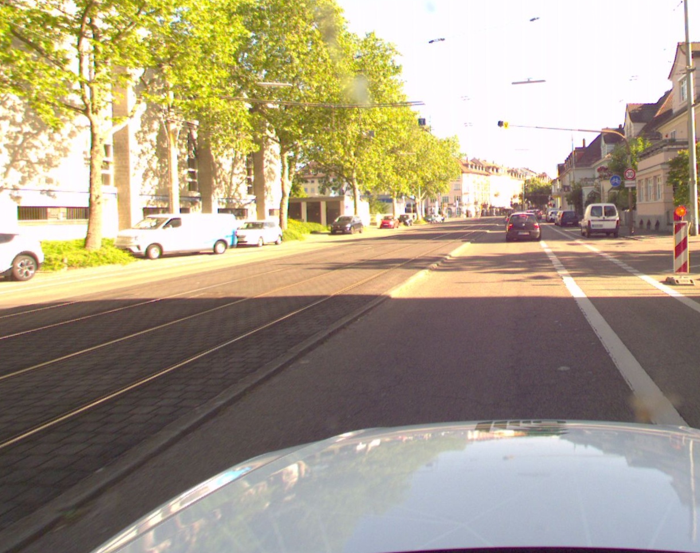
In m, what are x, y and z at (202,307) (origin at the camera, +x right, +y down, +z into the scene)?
(-2.12, 0.43, 9.93)

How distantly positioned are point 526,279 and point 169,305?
665 centimetres

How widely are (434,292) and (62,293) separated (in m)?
8.35

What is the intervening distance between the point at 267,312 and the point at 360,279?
147 inches

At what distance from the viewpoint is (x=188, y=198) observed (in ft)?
127

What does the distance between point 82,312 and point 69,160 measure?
21.9 m

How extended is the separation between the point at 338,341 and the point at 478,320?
1.98 metres

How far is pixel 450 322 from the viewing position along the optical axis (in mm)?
7640

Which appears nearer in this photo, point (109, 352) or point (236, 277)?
point (109, 352)

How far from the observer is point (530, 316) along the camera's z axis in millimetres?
7687

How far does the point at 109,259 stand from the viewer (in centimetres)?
2358

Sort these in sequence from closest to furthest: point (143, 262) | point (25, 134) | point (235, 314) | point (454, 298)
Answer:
point (235, 314)
point (454, 298)
point (143, 262)
point (25, 134)

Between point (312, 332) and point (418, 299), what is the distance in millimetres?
3034

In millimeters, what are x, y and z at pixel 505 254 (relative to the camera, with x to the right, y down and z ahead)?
(5239, -650, 18177)

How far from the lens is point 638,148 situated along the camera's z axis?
3742 cm

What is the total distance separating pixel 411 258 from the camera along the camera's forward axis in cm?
1728

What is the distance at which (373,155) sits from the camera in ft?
183

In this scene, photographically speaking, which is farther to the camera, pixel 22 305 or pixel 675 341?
pixel 22 305

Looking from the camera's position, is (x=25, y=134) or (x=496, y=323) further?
(x=25, y=134)

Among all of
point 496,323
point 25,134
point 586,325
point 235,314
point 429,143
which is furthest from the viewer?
point 429,143

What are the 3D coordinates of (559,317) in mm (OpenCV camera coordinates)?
(2921, 607, 7435)

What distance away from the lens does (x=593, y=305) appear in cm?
818

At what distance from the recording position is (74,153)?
98.5 ft
